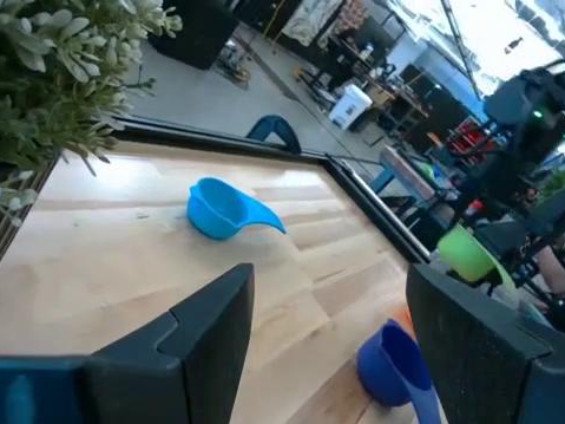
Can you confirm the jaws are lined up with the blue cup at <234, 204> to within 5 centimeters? no
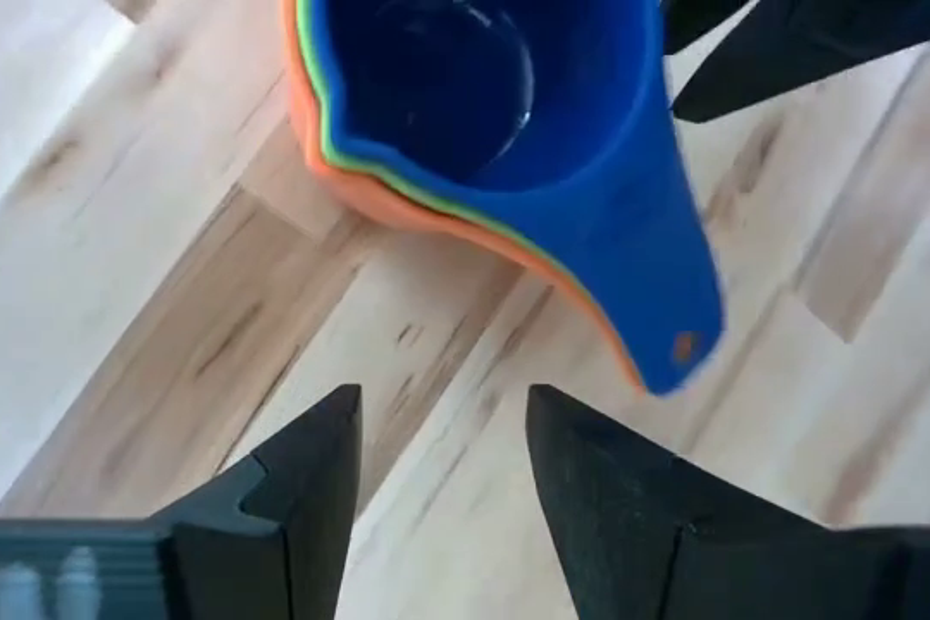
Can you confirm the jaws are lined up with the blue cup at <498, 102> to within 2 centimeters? no
